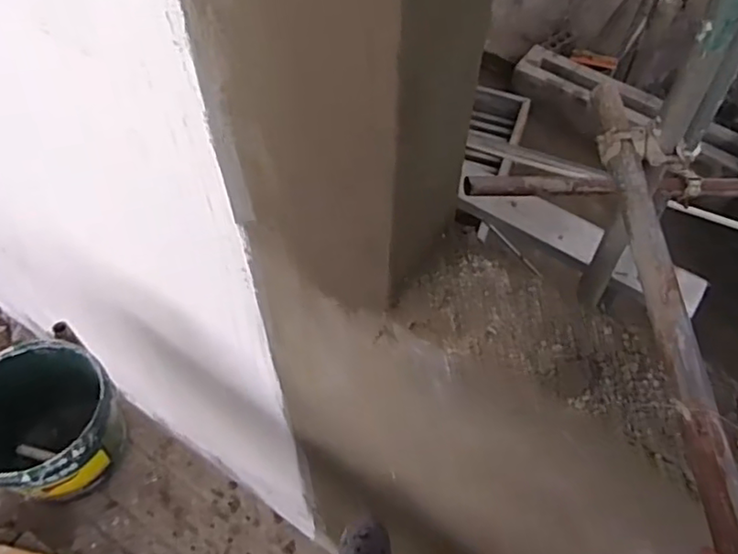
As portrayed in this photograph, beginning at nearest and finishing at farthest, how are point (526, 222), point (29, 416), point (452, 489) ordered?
point (452, 489), point (29, 416), point (526, 222)

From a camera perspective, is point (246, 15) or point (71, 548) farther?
point (71, 548)

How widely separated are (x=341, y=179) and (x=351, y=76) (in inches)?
6.79

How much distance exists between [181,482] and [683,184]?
4.717 feet

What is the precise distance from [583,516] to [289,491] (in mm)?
1893

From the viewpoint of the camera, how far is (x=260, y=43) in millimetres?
727

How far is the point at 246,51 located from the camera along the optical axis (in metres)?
0.75

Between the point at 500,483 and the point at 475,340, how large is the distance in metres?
0.44

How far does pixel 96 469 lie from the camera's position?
1.53 m

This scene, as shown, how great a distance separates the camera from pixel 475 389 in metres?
1.00

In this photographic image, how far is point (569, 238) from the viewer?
170.4cm

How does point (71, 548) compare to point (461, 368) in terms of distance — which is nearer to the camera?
point (461, 368)

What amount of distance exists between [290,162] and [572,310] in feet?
1.58

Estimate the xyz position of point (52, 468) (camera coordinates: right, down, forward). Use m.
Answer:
(-0.660, 0.399, 1.452)

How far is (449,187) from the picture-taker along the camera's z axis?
3.177ft

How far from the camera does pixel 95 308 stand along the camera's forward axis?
2399 mm

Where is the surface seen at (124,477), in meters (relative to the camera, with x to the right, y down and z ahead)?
(-0.591, 0.487, 1.670)

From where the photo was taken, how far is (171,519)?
1619 millimetres

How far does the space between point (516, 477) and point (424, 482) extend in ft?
1.38

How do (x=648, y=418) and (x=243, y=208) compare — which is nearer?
(x=648, y=418)

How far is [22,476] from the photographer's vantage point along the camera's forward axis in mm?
1424

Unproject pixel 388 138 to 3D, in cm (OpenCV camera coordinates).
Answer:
(2.4, -16.0, 70.6)

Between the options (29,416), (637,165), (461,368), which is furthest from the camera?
(29,416)
